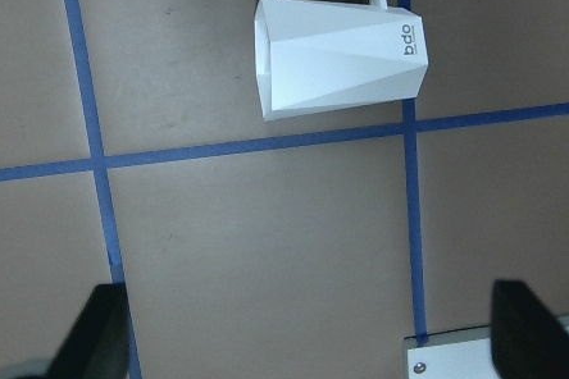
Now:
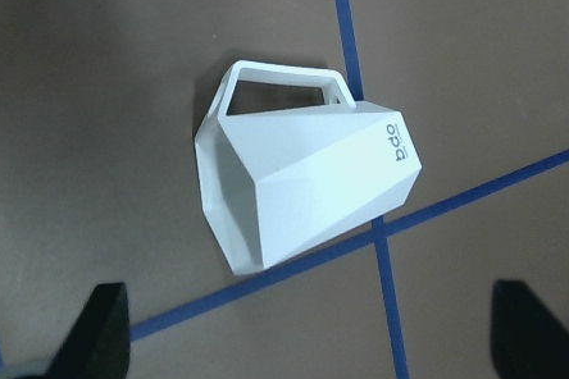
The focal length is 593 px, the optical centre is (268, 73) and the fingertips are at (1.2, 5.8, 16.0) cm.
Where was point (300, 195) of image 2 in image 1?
[309, 62]
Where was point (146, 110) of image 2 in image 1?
out of view
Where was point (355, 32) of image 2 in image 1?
out of view
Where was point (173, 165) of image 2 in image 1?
[236, 34]
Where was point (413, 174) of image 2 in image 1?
[420, 69]
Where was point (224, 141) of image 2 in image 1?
[260, 14]
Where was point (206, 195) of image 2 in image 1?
[259, 62]
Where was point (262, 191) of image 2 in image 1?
[274, 51]
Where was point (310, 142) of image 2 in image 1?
[327, 24]
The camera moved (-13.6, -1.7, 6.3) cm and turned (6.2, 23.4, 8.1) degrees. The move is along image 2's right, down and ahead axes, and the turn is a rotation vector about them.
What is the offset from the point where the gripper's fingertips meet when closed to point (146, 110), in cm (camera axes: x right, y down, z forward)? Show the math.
In image 1: out of view, so can't triangulate
Depth ≈ 29.9 cm
Right of the camera = (x - centre x) * depth / focal length = (146 - 268) * 29.9 / 593 = -6.2 cm
Down from the camera = (y - centre y) * depth / focal length = (110 - 73) * 29.9 / 593 = 1.9 cm
Offset = (right, down, depth) - fingertips = (-6.2, 1.9, 29.9) - (1.2, 5.8, 16.0) = (-7.4, -3.9, 13.9) cm
Would closing now pinch that exact spot? no
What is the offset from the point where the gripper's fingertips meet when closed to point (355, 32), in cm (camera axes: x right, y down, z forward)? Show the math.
In image 1: out of view, so can't triangulate
Depth ≈ 36.6 cm
Right of the camera = (x - centre x) * depth / focal length = (355 - 268) * 36.6 / 593 = 5.4 cm
Down from the camera = (y - centre y) * depth / focal length = (32 - 73) * 36.6 / 593 = -2.5 cm
Offset = (right, down, depth) - fingertips = (5.4, -2.5, 36.6) - (1.2, 5.8, 16.0) = (4.2, -8.3, 20.6) cm
Would closing now pinch that exact spot? no
